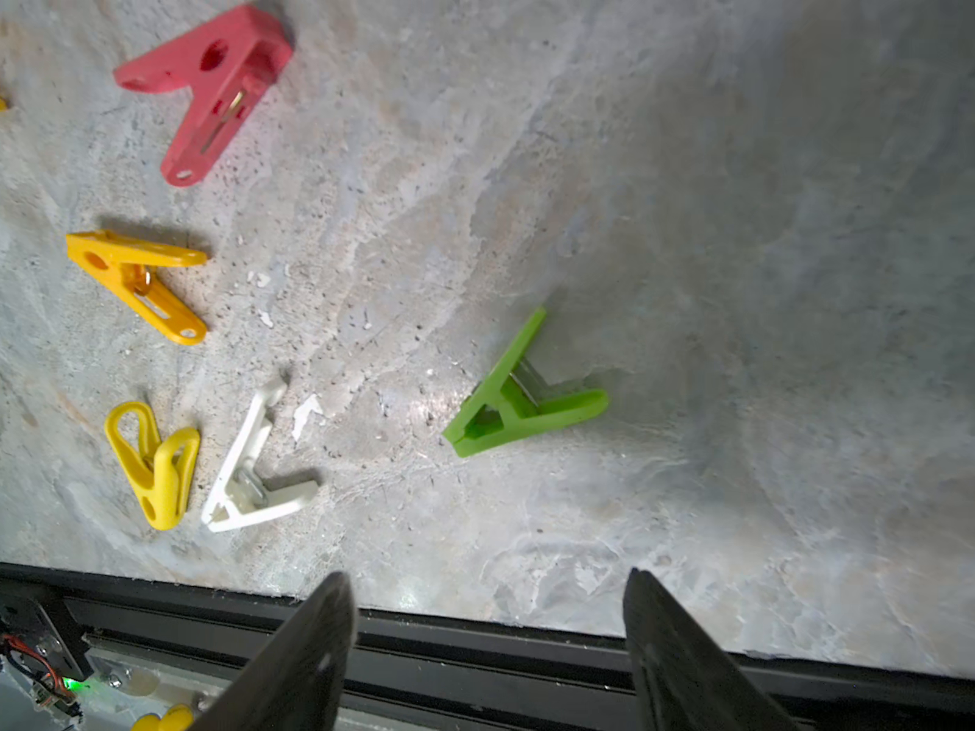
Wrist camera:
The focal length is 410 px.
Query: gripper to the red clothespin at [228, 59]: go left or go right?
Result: I'd say left.
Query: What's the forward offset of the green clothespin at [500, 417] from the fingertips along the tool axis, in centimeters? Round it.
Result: Something like 4 cm.
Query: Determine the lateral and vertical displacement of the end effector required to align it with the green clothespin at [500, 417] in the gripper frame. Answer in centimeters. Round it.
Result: It's 1 cm to the right and 2 cm up.
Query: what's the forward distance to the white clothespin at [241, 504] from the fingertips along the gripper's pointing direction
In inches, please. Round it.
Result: Looks like 2 in.
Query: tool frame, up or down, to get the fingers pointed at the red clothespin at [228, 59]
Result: In the gripper's frame, pointing straight at the red clothespin at [228, 59] requires the gripper to move up.
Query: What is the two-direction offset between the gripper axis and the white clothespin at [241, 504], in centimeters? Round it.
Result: The in-plane displacement from the gripper axis to the white clothespin at [241, 504] amounts to 9 cm to the left and 3 cm down.
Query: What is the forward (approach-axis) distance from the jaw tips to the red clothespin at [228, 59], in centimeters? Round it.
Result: Roughly 7 cm.
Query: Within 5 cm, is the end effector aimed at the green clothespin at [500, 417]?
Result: yes
